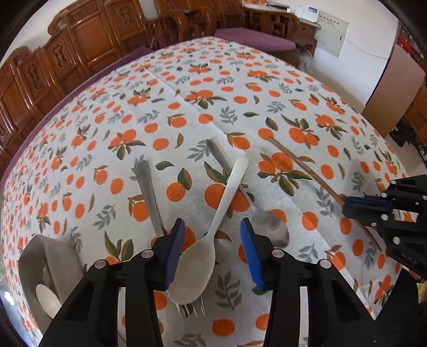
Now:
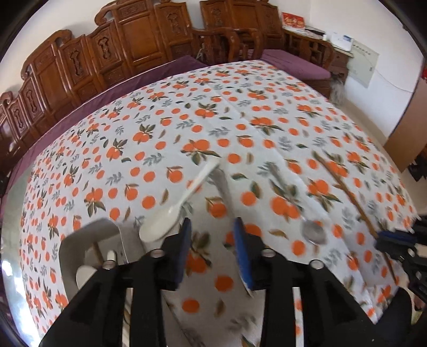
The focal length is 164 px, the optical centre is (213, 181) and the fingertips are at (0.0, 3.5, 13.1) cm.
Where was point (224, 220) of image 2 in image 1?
[147, 222]
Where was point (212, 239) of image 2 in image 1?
[135, 248]
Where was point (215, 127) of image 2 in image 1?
[145, 113]
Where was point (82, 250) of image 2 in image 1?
[38, 269]
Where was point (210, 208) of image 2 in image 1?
[132, 209]
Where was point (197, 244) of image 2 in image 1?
[122, 255]
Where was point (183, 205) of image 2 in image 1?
[107, 210]
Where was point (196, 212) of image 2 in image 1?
[118, 217]
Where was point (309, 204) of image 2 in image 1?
[263, 189]
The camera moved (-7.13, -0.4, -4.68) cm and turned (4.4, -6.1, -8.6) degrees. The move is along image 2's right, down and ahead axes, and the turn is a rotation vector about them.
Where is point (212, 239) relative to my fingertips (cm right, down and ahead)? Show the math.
Same point in image 1: (135, 248)
Lens distortion: too large to triangulate
Estimated depth ≈ 19.3 cm
Right of the camera ≈ -0.1 cm
Down from the camera ≈ 7.2 cm
Offset = (right, down, depth) − fingertips = (-0.1, 7.2, 19.3) − (0.0, 3.5, 13.1) = (-0.1, 3.7, 6.2) cm
Is that point where the fingertips would close? no
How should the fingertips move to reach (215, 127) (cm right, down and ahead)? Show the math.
Same point in image 1: (145, 113)
Lens distortion: too large to triangulate
Estimated depth ≈ 29.5 cm
Right of the camera ≈ 0.5 cm
Down from the camera ≈ -10.0 cm
Offset = (right, down, depth) − fingertips = (0.5, -10.0, 29.5) − (0.0, 3.5, 13.1) = (0.5, -13.5, 16.4) cm
Is that point where the fingertips would close? no
